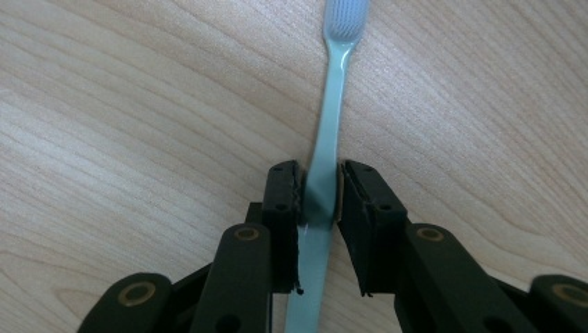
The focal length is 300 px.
camera-to-pixel [336, 215] distance:
3.7 in.
depth at pixel [61, 56]:
3.9 in.
measured depth of the toothbrush near [332, 104]:
3.9 in.
viewer distance to pixel [118, 176]:
4.2 in.
measured distance the toothbrush near [332, 104] to pixel [118, 176]:
3.1 in.
pixel [15, 122] depth from viewpoint:
4.1 in.
camera-nearest of pixel [386, 211] and pixel [144, 24]:
Pixel [386, 211].
